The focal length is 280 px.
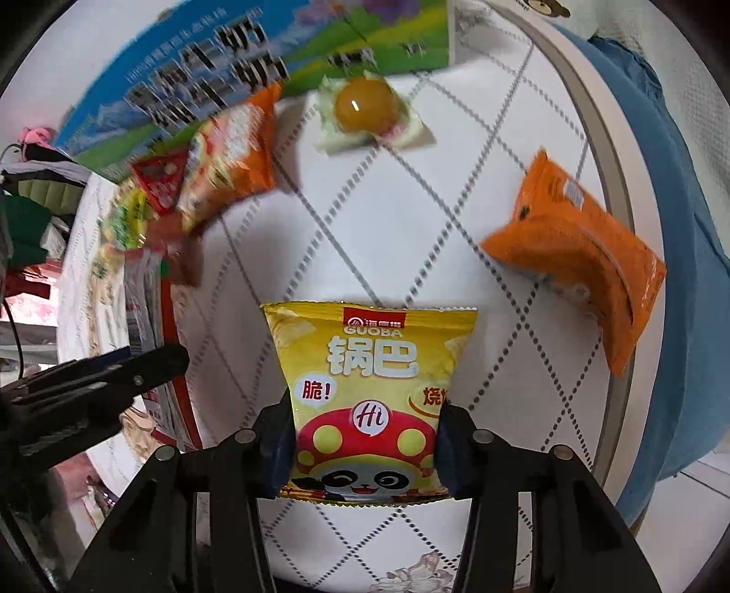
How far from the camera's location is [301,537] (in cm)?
16.7

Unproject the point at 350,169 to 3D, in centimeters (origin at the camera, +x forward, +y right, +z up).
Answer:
(16.5, -0.8, 9.0)

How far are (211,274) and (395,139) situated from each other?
0.165m

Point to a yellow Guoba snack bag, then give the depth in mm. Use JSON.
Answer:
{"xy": [370, 392], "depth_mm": 84}

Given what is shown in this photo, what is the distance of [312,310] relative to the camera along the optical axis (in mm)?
94

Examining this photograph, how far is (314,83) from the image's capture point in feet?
0.525

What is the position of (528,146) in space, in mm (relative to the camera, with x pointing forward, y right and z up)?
(139, 109, 108)

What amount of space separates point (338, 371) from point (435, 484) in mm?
54

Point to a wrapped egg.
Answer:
(365,110)

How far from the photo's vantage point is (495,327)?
14.2 centimetres

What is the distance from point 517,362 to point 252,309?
17.0cm

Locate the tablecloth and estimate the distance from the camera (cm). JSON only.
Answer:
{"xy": [393, 237], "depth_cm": 15.6}

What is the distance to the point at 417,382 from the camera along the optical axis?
0.086 meters

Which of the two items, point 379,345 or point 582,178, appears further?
point 582,178

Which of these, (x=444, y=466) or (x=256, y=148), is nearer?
(x=444, y=466)

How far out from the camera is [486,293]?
0.143 metres

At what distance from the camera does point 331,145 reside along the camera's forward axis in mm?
168

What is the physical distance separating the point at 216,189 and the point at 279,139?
0.203ft

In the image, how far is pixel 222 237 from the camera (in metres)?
0.192

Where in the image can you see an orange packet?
(580, 256)

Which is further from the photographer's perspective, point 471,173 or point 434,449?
point 471,173
